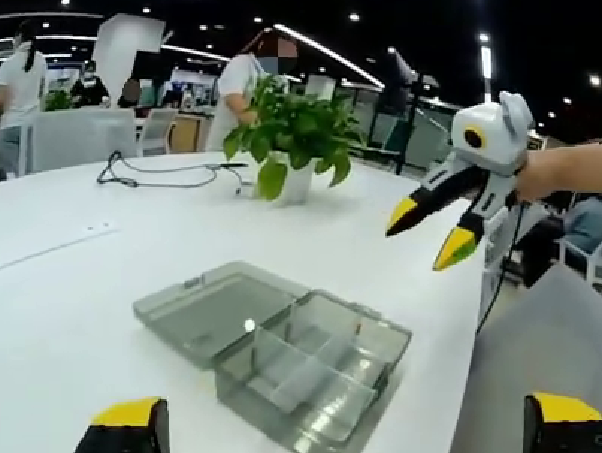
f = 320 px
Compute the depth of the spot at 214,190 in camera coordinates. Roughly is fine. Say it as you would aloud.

seven hundred ninety-six millimetres

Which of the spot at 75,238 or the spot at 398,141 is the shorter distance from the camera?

the spot at 75,238

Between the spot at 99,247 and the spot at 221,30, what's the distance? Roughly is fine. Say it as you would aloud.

five thousand eight hundred two millimetres

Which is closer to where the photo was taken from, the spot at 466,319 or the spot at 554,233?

the spot at 466,319

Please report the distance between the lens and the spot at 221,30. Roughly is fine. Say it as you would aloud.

four thousand eight hundred nine millimetres

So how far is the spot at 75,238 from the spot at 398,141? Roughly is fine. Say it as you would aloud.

two thousand fifty-two millimetres

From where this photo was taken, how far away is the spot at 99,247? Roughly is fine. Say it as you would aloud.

four hundred nineteen millimetres

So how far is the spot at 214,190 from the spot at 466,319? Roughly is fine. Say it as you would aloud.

six hundred fifty-three millimetres

